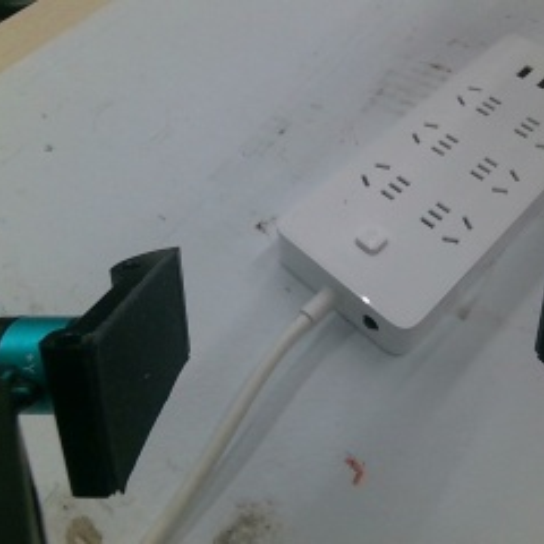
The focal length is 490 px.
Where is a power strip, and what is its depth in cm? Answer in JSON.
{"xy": [402, 227], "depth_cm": 23.9}
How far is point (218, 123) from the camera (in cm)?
32.3
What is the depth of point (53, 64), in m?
0.361
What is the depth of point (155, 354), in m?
0.090
